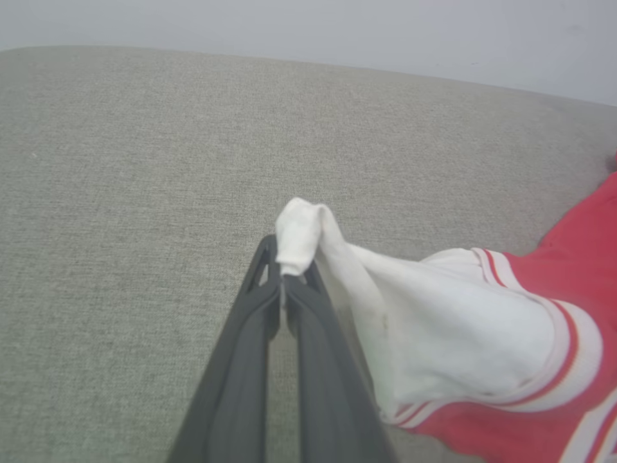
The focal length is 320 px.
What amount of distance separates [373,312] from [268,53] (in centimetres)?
56.3

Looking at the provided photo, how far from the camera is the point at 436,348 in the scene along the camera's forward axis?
105 mm

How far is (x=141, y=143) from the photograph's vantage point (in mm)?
229

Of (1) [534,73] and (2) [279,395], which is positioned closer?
(2) [279,395]

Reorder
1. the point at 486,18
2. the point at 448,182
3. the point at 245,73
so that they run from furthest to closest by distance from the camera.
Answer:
the point at 486,18 > the point at 245,73 > the point at 448,182

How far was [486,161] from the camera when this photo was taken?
0.278m

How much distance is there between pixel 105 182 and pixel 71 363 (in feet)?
0.377

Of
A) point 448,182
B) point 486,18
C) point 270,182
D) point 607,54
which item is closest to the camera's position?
point 270,182

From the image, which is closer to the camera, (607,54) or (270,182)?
(270,182)

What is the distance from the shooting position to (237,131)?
0.838 feet

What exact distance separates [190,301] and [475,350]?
12.9cm

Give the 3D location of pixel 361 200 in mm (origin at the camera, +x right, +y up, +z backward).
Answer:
(37, 22, -223)

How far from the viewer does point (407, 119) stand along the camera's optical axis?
0.309 m

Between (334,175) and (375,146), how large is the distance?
0.186 ft

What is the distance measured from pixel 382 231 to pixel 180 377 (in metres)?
0.142

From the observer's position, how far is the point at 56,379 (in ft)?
0.437

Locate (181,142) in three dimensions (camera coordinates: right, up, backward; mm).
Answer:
(-98, 69, -236)

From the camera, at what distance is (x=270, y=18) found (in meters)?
0.505

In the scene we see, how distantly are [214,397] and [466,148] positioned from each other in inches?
11.75

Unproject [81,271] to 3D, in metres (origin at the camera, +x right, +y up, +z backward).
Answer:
(-0.121, -0.022, -0.162)

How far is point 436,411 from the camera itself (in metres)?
0.135

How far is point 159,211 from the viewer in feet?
0.628

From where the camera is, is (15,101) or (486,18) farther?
(486,18)
